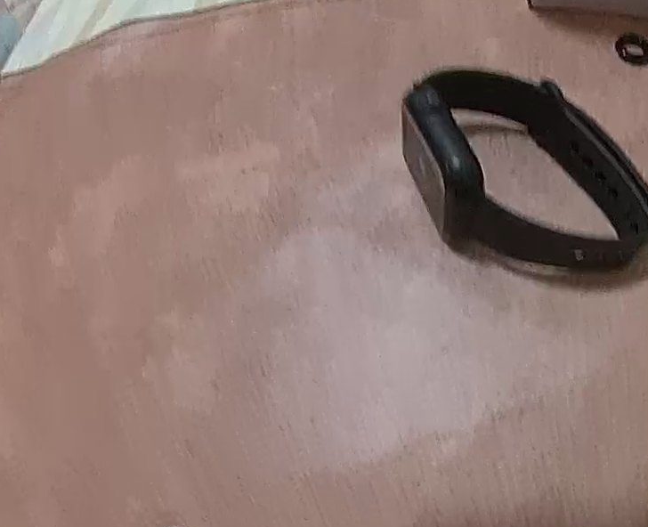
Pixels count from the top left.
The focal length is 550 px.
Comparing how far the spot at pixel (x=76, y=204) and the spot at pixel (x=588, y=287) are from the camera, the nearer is the spot at pixel (x=588, y=287).
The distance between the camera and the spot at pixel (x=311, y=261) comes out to 16.8 centimeters.
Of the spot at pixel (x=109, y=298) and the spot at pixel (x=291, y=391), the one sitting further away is the spot at pixel (x=109, y=298).
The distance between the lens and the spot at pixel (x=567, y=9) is 18.0 centimeters.
